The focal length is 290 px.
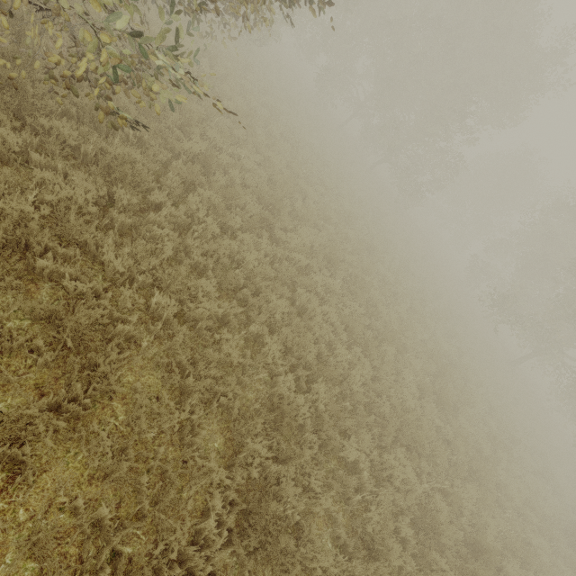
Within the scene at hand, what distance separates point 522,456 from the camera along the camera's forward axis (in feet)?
41.1

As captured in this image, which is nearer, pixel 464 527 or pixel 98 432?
pixel 98 432

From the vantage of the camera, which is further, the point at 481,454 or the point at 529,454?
the point at 529,454

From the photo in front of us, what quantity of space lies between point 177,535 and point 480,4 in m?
28.5

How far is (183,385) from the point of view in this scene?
4211mm

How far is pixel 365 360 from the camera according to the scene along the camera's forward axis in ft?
24.8

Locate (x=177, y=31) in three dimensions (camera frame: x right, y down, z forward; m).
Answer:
(-1.71, -3.97, 4.46)

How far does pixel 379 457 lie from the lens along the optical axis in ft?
21.3

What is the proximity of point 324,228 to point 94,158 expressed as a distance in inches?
315

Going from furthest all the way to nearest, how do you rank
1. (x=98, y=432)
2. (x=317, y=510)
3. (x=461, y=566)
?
(x=461, y=566)
(x=317, y=510)
(x=98, y=432)

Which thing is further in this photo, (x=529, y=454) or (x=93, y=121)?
(x=529, y=454)

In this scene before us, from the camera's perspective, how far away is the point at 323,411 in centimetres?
570

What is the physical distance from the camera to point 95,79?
14.5ft

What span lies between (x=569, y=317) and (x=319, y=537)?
18.6 meters

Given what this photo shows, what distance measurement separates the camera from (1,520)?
2.43 metres

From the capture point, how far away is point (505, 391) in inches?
645

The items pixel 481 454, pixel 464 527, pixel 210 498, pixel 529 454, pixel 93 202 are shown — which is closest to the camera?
pixel 210 498

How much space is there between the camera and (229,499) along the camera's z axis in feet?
12.1

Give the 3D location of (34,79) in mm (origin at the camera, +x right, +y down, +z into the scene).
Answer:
(-4725, -3886, 5371)

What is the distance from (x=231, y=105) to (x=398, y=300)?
10036 mm

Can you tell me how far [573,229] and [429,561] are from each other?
23.0m

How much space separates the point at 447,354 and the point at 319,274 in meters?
8.10

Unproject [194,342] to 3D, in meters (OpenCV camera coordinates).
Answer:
(-1.58, 0.92, 4.88)
